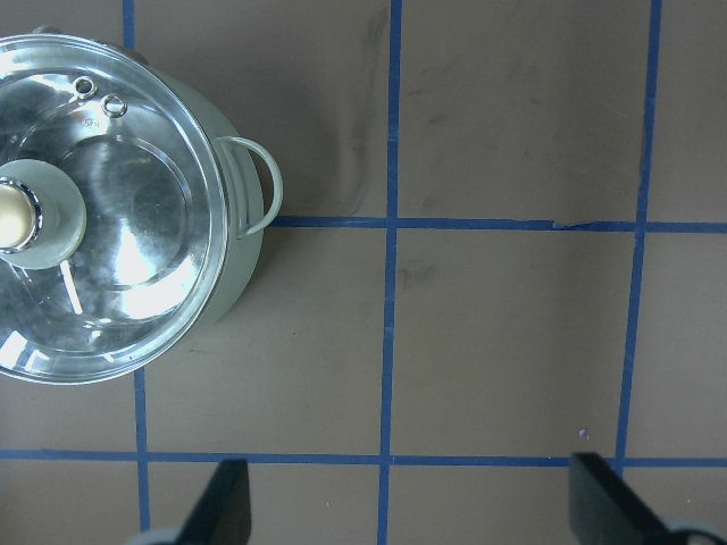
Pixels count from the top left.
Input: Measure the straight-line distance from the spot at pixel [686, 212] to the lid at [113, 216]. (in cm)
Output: 51.4
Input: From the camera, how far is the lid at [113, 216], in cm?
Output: 42.1
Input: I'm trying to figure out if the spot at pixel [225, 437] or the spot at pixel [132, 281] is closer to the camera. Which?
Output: spot at pixel [132, 281]
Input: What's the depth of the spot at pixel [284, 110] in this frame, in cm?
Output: 48.5
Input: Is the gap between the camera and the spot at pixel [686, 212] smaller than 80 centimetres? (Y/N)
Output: Y
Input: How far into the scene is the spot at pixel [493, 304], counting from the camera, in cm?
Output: 51.0
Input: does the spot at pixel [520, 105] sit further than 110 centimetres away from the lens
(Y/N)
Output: N
